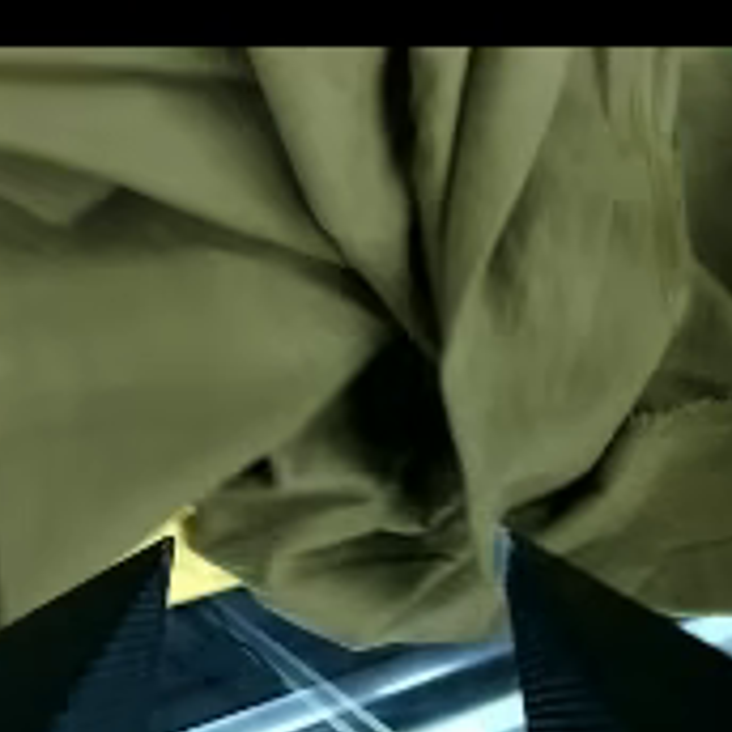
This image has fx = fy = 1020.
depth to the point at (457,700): 323 mm
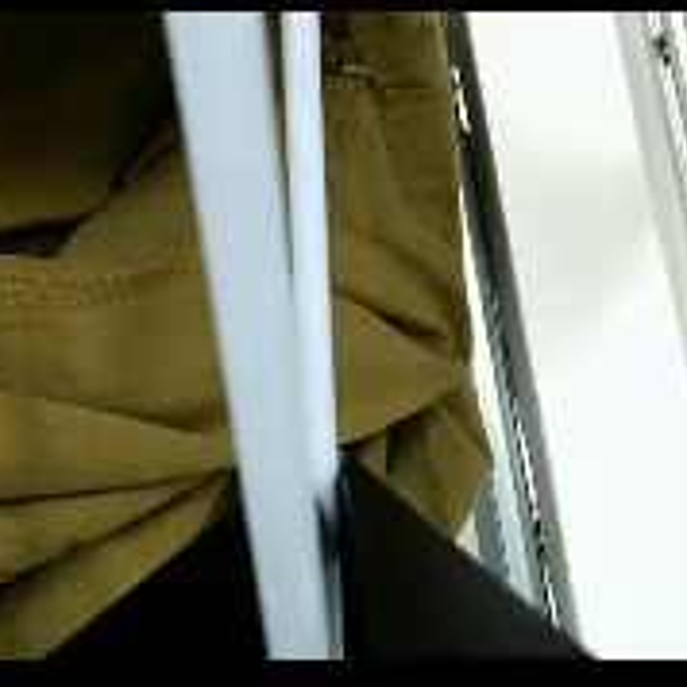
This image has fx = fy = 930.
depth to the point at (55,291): 211 mm
